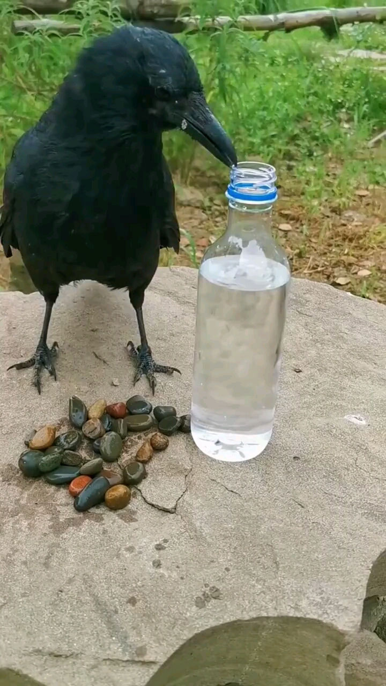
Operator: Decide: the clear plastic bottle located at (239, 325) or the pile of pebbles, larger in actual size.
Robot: clear plastic bottle
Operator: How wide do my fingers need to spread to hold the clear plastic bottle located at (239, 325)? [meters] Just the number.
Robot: 0.056
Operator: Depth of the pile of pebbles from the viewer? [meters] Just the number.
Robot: 0.736
